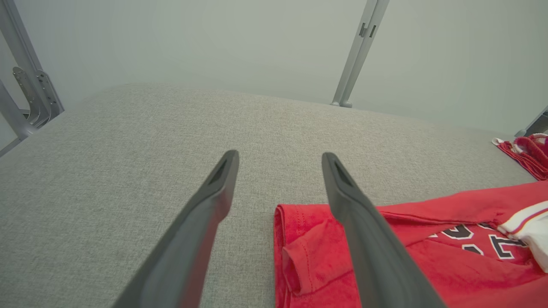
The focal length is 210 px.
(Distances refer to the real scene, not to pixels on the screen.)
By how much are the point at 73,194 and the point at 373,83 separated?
0.799 metres

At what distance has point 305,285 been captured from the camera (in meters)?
0.145

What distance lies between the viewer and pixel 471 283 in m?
0.172

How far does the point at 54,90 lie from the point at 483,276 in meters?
1.007

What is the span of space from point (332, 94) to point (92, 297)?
72.5cm

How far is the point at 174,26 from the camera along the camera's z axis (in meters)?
0.545

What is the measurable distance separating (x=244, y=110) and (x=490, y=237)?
1.167ft

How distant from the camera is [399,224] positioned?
20.5 cm

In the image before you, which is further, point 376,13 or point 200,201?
point 376,13

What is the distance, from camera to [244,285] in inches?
6.21

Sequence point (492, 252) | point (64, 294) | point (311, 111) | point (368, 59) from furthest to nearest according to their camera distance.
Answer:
point (368, 59), point (311, 111), point (492, 252), point (64, 294)

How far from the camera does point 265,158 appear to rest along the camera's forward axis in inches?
10.26

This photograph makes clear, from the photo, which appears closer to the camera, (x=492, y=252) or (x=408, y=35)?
(x=492, y=252)

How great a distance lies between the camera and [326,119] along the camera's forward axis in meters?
0.363

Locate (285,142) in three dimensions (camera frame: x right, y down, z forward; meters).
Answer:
(0.017, -0.007, 0.291)

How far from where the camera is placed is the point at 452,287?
17.1 cm

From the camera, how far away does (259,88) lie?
0.679 meters

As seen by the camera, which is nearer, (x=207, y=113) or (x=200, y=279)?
(x=200, y=279)

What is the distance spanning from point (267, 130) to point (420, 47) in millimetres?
664

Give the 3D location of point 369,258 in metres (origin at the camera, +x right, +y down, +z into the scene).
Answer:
(0.029, 0.033, 0.061)

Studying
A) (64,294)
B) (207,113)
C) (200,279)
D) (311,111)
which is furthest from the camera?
(311,111)

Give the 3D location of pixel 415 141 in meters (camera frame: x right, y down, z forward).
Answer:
(0.244, -0.010, 0.352)

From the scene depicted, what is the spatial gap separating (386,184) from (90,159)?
34.6 centimetres
